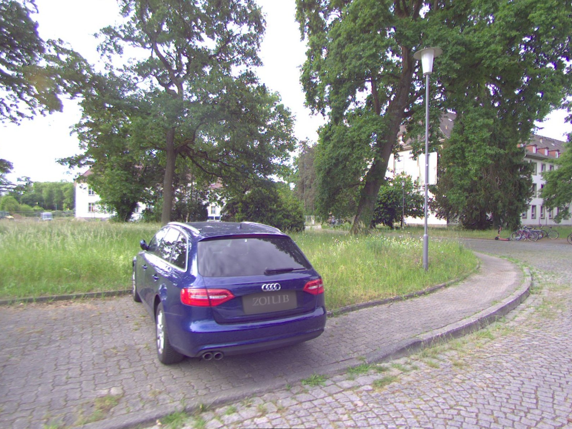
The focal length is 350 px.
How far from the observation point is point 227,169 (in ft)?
90.6

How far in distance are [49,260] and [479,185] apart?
36.0 meters

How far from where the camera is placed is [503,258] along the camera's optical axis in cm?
1358

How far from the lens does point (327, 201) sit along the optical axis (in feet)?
81.1

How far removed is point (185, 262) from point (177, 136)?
70.2 feet

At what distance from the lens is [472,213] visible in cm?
3601

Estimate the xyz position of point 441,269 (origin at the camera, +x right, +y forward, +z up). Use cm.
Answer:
(386, 881, -130)

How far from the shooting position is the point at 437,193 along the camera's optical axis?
39.9 m

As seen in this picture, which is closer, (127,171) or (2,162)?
(2,162)

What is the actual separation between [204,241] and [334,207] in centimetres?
2329

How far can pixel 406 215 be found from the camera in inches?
2096

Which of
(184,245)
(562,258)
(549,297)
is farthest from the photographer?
(562,258)

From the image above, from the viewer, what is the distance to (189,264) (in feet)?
11.2

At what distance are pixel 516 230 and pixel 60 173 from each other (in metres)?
32.1

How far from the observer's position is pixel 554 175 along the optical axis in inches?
1776

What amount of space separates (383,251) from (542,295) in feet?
11.2

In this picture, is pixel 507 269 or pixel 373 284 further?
pixel 507 269

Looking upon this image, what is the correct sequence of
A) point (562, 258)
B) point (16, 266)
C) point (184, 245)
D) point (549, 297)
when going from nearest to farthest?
point (184, 245) < point (16, 266) < point (549, 297) < point (562, 258)

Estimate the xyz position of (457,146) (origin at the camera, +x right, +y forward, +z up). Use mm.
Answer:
(8255, 17180, 3177)

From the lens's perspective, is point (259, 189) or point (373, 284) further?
point (259, 189)

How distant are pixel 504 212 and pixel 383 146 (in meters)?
18.7

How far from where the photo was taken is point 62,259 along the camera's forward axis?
7.01m

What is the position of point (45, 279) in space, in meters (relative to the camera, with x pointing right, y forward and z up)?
(-4.59, 6.61, -1.19)
